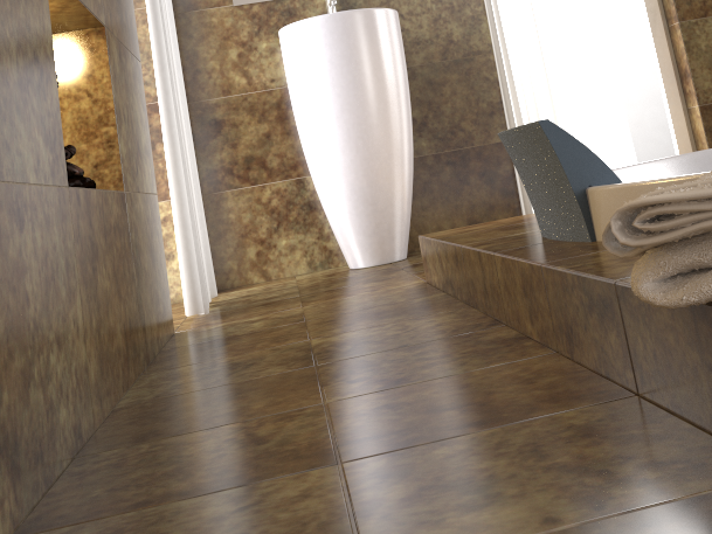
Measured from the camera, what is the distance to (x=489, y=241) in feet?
7.01

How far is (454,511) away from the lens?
94cm

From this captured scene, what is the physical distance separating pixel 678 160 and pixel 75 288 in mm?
1688

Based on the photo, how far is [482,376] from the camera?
1460 mm

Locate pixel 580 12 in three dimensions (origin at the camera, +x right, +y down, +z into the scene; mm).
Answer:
(917, -1006, 4009)

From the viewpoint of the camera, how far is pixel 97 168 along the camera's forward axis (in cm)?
219

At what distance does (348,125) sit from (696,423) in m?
2.65

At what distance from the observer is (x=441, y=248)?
245 cm

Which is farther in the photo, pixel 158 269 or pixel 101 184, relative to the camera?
pixel 158 269

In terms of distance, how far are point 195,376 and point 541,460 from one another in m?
1.06

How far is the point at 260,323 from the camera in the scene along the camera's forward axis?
2647 millimetres

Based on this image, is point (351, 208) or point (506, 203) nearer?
point (351, 208)

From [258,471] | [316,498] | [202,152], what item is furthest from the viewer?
[202,152]

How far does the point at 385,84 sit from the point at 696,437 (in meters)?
2.73

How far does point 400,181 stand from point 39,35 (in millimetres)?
2271

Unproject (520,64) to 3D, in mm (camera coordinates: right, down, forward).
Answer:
(659, -783, 4000)

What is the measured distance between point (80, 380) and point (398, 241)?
2.24m

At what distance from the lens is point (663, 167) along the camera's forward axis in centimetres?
263

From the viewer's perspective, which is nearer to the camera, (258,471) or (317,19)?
(258,471)

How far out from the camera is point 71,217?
1.62 meters

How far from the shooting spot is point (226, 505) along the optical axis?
110cm

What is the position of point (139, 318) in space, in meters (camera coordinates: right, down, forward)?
(-0.44, 0.09, 2.21)

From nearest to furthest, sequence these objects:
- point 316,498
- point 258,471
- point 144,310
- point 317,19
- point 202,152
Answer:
point 316,498 < point 258,471 < point 144,310 < point 317,19 < point 202,152
